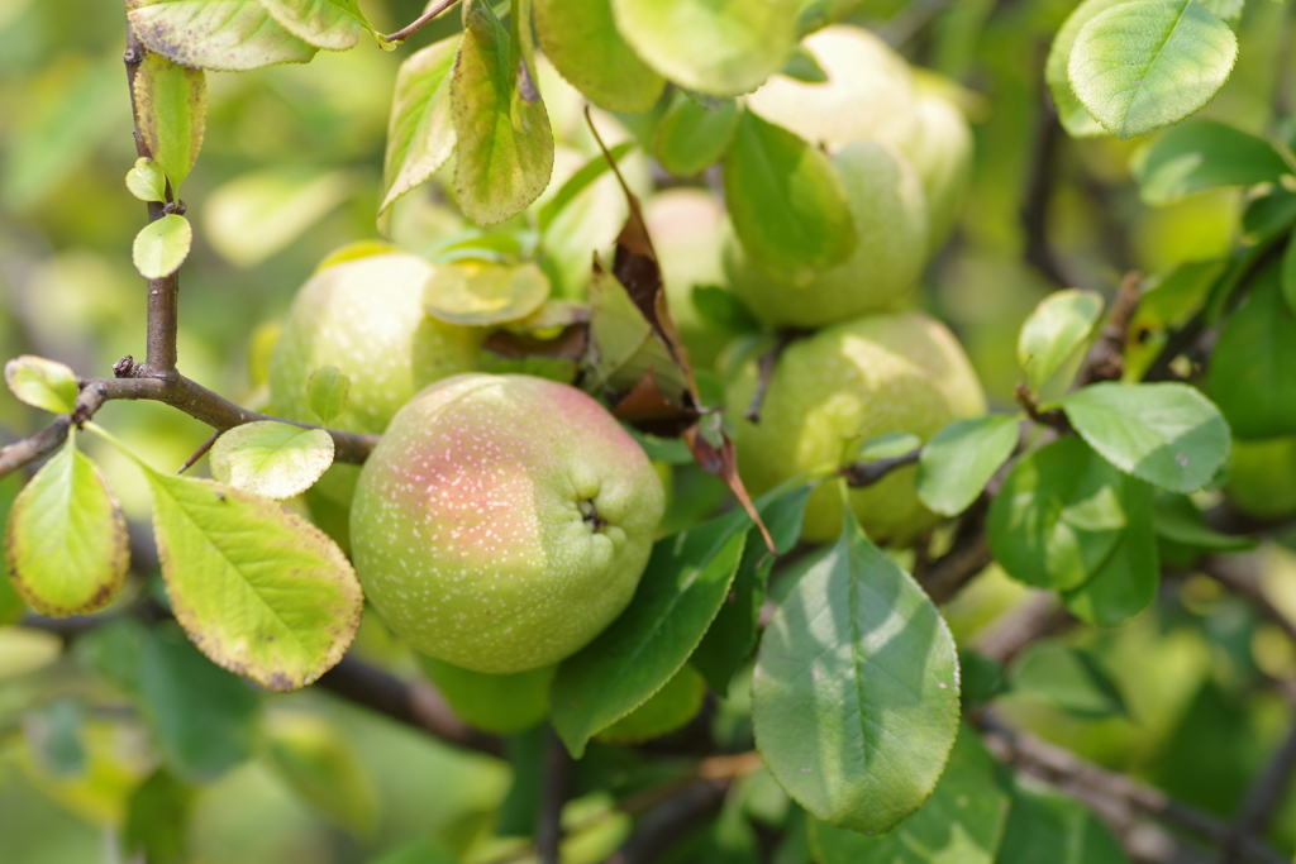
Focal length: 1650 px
how long is the green leaf at (856,691) actually, not in the image
Round it. Answer in a sentence.
Answer: It's about 5 centimetres long.
need width of the green leaf at (856,691)
Round it. Tell me briefly.
Answer: 4 centimetres wide.
Ignore everything else; how wide is the pale green fruit at (501,521)? Round it. Answer in a sentence.
Answer: That'd be about 5 centimetres.
